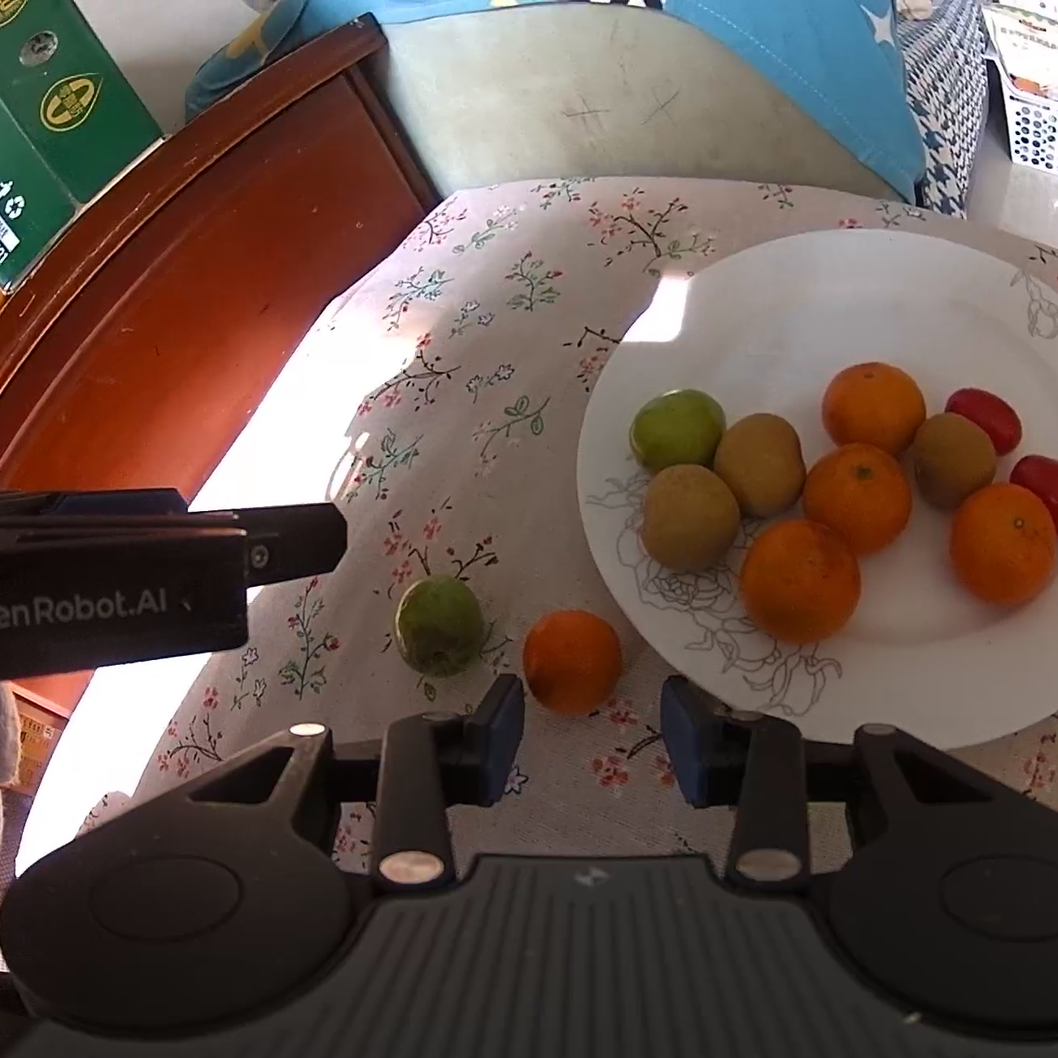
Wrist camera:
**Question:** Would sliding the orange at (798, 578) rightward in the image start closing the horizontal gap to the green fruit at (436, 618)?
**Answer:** no

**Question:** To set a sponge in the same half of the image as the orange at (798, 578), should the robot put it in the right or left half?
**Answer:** right

